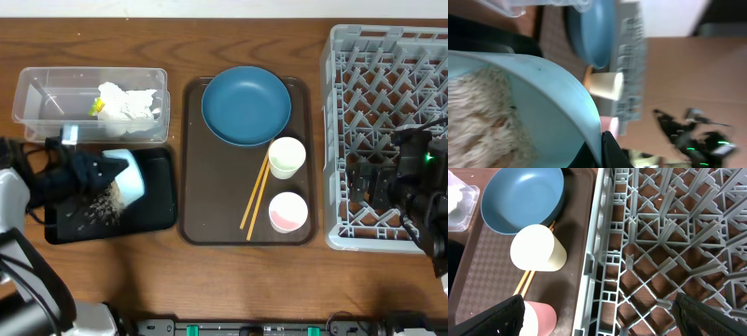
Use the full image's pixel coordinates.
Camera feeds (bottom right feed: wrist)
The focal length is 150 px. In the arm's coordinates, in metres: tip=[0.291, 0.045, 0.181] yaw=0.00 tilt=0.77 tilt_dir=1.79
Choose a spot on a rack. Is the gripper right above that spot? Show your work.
Rack: pixel (658, 238)
Where the gripper would land: (617, 303)
Error right in the image ≈ 0.076 m
Error up in the image ≈ 0.107 m
Image right, in the arm's axes = (cos(yaw), sin(yaw)) = (cos(0.00), sin(0.00)) = (1.000, 0.000)
Image up, in the arm's axes = (-sin(yaw), cos(yaw)) = (0.000, 1.000)
Move = error right × image right + error up × image up = 0.076 × (1.000, 0.000) + 0.107 × (0.000, 1.000) = (0.076, 0.107) m
New position = tip + move = (0.291, 0.045) + (0.076, 0.107) = (0.367, 0.152) m
Distance to move = √(0.076² + 0.107²) = 0.131 m
Lined up (within 0.02 m)? 0.131 ≥ 0.02, so no
